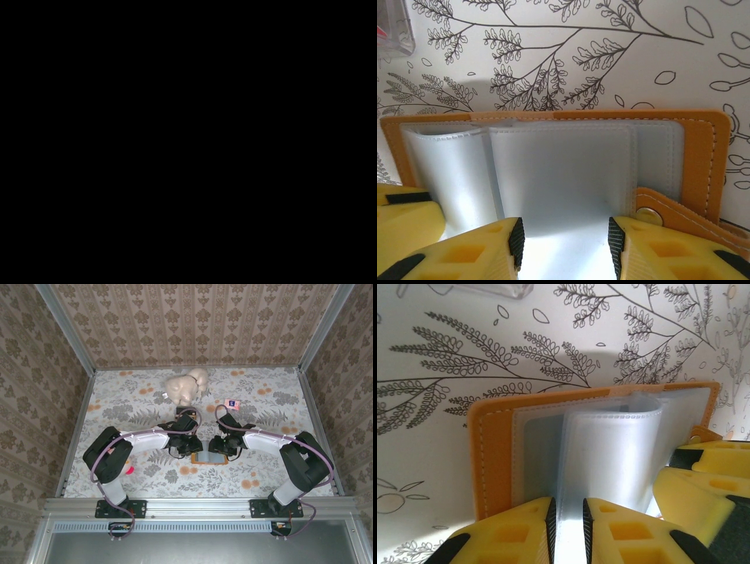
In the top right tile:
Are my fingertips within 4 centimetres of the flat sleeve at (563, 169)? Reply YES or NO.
YES
